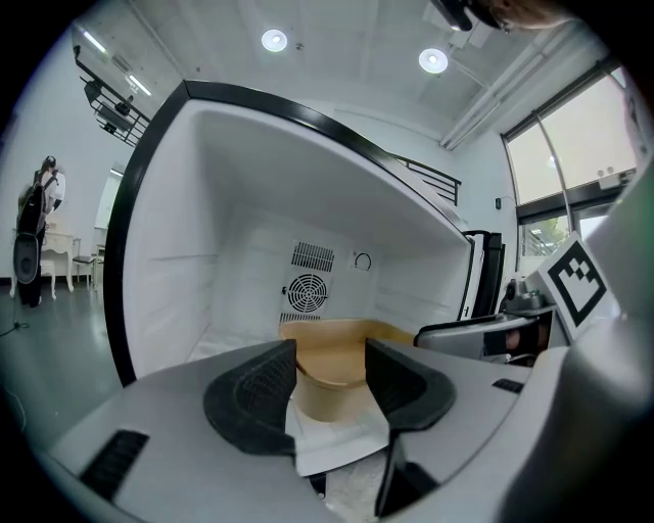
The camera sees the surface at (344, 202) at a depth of 6.9 inches.
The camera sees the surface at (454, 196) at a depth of 102.1 inches.
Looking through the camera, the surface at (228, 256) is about 9.6 inches away.
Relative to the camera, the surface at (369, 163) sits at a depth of 4.2 inches.
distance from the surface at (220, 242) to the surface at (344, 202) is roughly 7.8 inches
